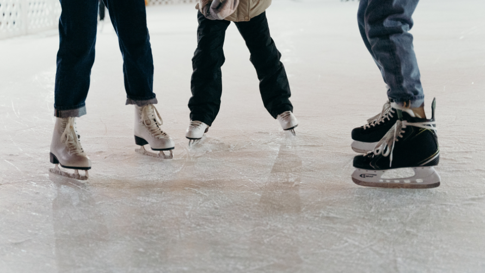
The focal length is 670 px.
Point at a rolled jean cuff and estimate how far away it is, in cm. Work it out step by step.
Location: (410, 102)
Edge pixels: (390, 101), (424, 101)
Span in the image = 424 − 390 = 34 px
Real span ≈ 11.5 cm
Distance = focal length × real span / span in the image = 670 × 11.5 / 34 = 226.6 cm
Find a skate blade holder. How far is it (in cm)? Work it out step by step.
Location: (404, 183)
Edge pixels: (352, 179), (440, 179)
Span in the image = 440 − 352 = 88 px
Real span ≈ 30.4 cm
Distance = focal length × real span / span in the image = 670 × 30.4 / 88 = 231.5 cm
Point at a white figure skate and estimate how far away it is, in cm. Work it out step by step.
Location: (68, 150)
Edge pixels: (60, 117), (74, 179)
Span in the image = √((74 − 60)² + (179 − 117)²) = 64 px
Real span ≈ 23.5 cm
Distance = focal length × real span / span in the image = 670 × 23.5 / 64 = 246.0 cm
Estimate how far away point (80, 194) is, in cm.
234.6
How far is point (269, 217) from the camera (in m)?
2.147
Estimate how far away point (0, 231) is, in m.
2.091
